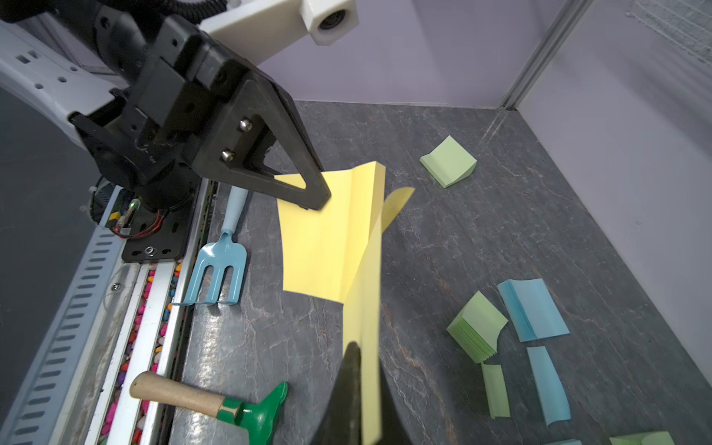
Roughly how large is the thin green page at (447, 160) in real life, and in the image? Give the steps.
Physical size ≈ 8.0 cm
Opposite edges: (436, 146), (463, 178)
Size in the image = sqrt((463 - 436)^2 + (178 - 146)^2) = 42 px
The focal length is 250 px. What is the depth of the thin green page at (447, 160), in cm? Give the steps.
Depth = focal length * physical size / size in the image = 250 * 8.0 / 42 = 47.6 cm
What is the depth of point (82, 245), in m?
0.331
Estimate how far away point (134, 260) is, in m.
0.323
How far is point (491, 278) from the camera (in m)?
0.397
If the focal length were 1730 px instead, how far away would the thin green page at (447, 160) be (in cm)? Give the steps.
Depth = focal length * physical size / size in the image = 1730 * 8.0 / 42 = 329.5 cm
